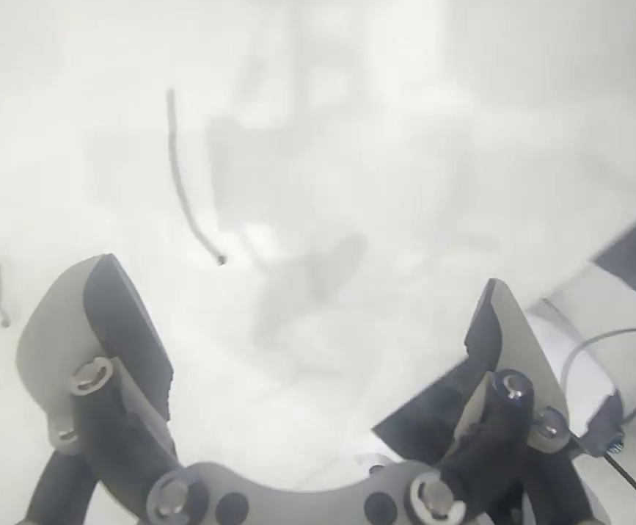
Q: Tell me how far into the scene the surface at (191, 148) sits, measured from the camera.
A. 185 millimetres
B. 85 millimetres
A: A
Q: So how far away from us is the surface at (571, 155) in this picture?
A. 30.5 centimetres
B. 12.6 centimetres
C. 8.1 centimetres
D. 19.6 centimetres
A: D
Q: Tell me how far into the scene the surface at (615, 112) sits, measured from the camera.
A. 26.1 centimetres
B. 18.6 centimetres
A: B
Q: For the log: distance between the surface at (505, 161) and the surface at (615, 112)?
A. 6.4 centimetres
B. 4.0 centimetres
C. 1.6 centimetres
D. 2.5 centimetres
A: A
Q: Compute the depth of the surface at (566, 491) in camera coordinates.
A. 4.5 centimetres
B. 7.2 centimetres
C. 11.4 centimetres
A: B
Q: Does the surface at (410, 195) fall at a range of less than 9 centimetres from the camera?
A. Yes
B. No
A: B
